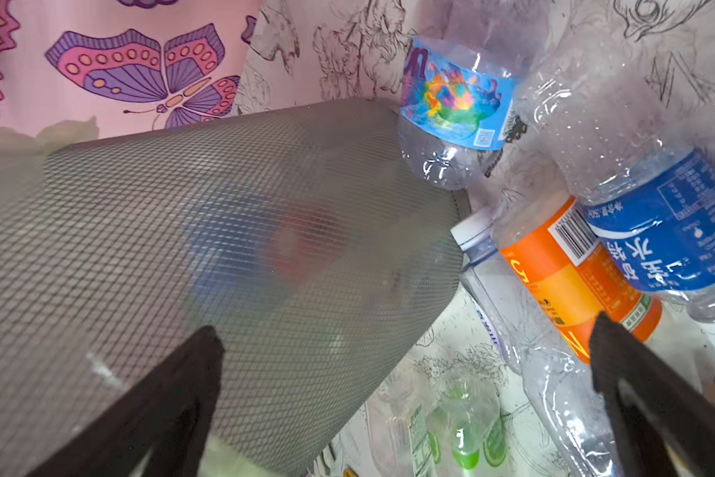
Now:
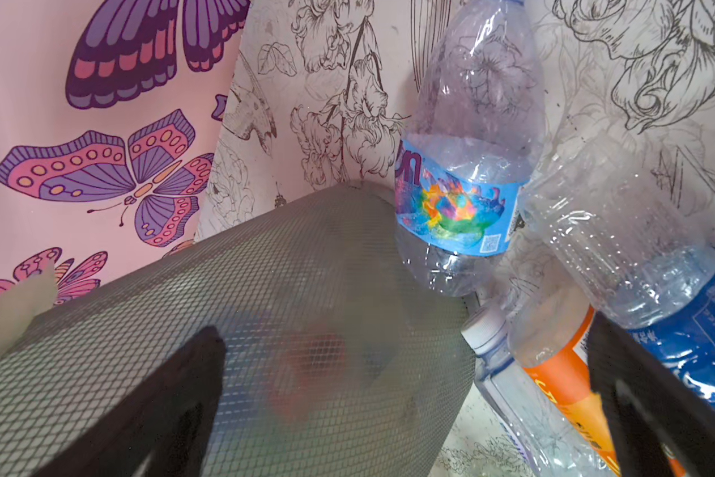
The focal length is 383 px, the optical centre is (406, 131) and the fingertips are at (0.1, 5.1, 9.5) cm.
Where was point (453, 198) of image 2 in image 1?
[453, 88]
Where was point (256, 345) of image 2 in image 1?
[263, 209]
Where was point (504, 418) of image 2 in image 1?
[481, 306]
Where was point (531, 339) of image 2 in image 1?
[510, 223]
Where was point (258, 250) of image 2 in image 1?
[272, 129]
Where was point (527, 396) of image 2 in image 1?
[504, 284]
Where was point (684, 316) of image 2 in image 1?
[649, 187]
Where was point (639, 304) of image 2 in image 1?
[610, 177]
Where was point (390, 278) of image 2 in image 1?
[390, 173]
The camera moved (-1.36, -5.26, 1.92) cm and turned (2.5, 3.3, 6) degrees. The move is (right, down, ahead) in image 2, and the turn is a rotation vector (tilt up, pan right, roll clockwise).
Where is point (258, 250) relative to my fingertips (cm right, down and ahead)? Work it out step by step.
Match in image 1: (272, 129)
Lens distortion: small, but non-square pixels can throw off triangulation
Depth by eye ≈ 24.3 cm
Right of the camera ≈ -9.4 cm
Down from the camera ≈ 7.1 cm
Offset = (right, down, depth) - fingertips = (-9.4, 7.1, 24.3) - (0.1, 5.1, 9.5) = (-9.5, 2.0, 14.8) cm
Between the fingers? no
